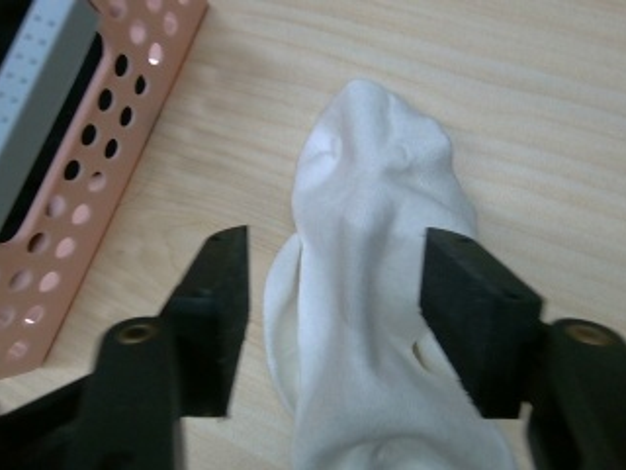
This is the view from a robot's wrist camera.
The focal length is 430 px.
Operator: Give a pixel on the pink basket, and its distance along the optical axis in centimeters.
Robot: 71,196, 16.2 cm
